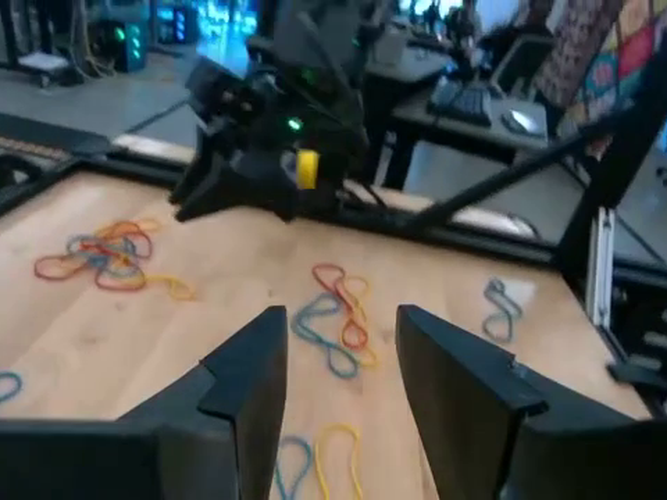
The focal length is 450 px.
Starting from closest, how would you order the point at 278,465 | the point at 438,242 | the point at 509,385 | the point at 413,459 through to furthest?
the point at 509,385 < the point at 278,465 < the point at 413,459 < the point at 438,242

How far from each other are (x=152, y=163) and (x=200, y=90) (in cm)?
36.4

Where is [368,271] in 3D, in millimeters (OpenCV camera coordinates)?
(43, 27, 567)

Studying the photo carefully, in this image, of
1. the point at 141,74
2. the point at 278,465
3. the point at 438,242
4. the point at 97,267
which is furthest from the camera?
the point at 141,74

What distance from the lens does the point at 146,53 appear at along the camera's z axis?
15.320 feet

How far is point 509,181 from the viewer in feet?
1.99

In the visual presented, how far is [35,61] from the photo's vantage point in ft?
11.92

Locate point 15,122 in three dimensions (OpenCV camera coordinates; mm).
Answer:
(-2126, -854, 2847)

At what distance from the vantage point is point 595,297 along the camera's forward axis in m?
0.58

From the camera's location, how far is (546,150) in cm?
59.0

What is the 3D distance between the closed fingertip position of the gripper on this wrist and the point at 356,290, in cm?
41.7

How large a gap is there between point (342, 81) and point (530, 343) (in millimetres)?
348

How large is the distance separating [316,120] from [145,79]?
459.1 centimetres

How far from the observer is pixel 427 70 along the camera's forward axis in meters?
1.20

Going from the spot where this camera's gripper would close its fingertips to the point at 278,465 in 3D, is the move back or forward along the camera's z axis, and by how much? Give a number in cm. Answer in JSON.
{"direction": "forward", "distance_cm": 20.5}

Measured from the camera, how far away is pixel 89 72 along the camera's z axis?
3968 mm

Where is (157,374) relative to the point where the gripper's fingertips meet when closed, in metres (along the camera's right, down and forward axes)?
(-0.147, 0.082, 0.250)

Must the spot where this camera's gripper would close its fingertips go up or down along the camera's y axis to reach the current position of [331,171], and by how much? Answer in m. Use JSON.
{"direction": "up", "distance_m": 0.129}

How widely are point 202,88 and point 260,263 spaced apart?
0.749 feet

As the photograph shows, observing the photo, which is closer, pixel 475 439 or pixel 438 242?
pixel 475 439

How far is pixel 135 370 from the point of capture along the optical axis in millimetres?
359

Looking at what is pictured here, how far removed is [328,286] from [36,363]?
0.30m

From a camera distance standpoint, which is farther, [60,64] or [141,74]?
[141,74]

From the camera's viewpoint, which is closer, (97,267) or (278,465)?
(278,465)

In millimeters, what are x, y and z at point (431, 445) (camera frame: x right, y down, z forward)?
(19, 37, 87)

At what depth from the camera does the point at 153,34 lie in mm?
5012

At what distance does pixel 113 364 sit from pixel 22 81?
4.33 m
